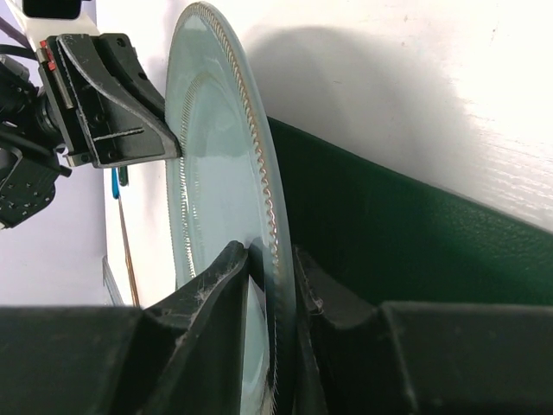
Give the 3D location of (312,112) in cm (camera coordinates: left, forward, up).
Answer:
(-1.8, 16.4, 4.5)

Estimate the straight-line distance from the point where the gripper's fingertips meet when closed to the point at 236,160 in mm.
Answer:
48

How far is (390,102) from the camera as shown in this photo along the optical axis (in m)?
0.129

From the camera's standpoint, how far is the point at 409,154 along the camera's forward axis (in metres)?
0.124

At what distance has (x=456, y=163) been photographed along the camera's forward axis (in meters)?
0.111

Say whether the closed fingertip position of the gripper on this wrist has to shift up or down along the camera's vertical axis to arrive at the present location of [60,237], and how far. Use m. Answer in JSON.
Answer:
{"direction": "down", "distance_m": 0.053}

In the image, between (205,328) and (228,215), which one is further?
(228,215)

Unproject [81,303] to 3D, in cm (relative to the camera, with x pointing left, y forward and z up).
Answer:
(48.4, 84.3, -24.6)

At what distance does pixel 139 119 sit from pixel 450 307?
0.856 feet

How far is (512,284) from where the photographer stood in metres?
0.098

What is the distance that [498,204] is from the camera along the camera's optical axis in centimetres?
10.2

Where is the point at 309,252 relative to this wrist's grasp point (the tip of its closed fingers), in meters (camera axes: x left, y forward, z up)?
(-0.020, 0.021, -0.005)

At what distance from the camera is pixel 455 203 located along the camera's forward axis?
0.360ft

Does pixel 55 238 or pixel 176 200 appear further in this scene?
pixel 55 238

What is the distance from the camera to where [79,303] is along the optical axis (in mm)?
840

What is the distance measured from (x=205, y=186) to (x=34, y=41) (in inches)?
7.08

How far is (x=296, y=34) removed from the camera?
0.168 meters

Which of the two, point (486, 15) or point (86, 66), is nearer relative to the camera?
point (486, 15)

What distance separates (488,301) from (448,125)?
0.057m

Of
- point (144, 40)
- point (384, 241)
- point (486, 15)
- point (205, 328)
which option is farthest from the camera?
point (144, 40)

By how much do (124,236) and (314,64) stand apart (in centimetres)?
51.5

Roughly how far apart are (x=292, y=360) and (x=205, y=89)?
0.146 meters

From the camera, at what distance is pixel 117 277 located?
0.703 m

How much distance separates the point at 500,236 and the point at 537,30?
2.26 inches

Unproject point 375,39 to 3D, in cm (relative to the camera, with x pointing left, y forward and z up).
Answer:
(-4.0, 13.2, 6.5)

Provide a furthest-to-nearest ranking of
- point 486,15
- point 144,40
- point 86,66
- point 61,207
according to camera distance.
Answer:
point 61,207, point 144,40, point 86,66, point 486,15

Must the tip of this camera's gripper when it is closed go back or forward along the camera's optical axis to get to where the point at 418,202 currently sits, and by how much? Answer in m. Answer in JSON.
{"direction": "back", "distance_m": 0.029}
